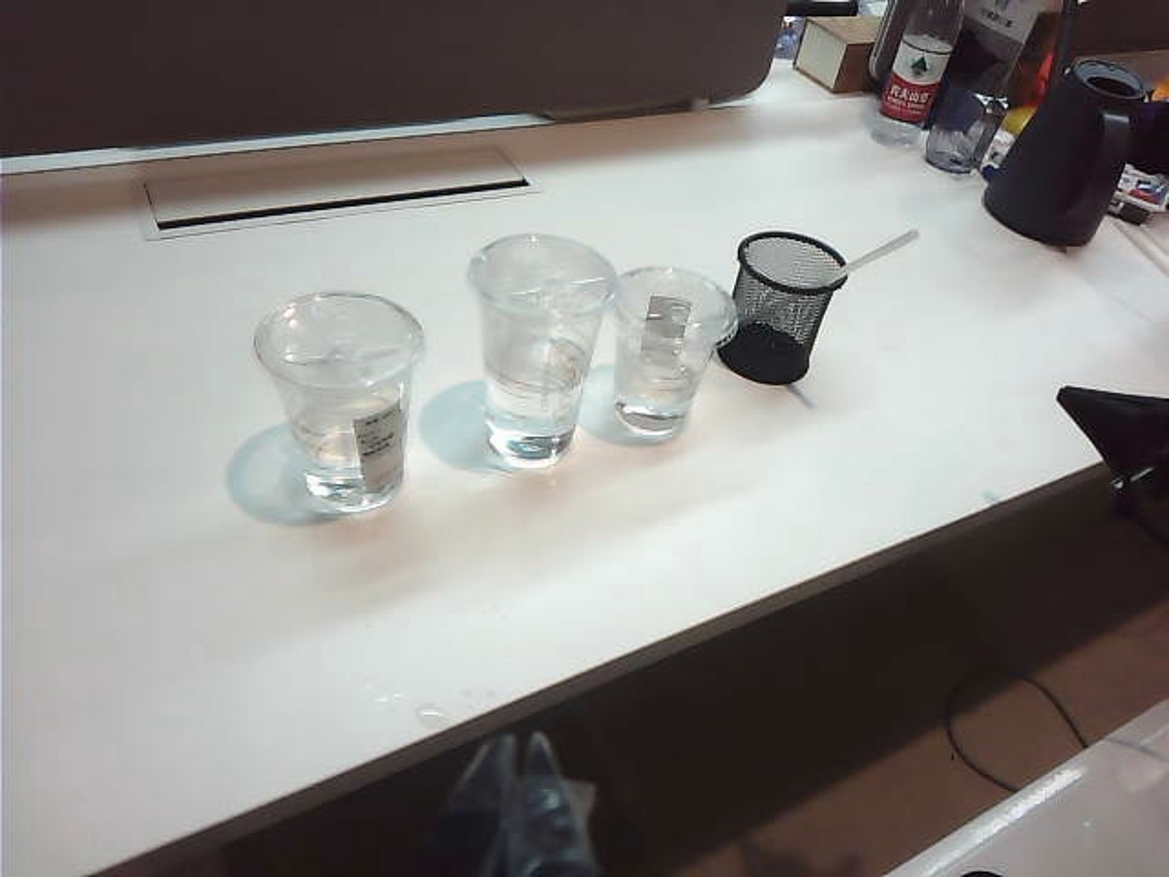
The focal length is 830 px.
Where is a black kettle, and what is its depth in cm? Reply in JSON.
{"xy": [1053, 187], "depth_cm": 96.1}
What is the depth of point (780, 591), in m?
0.56
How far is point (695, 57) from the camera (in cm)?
108.2
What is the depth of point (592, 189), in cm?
94.5
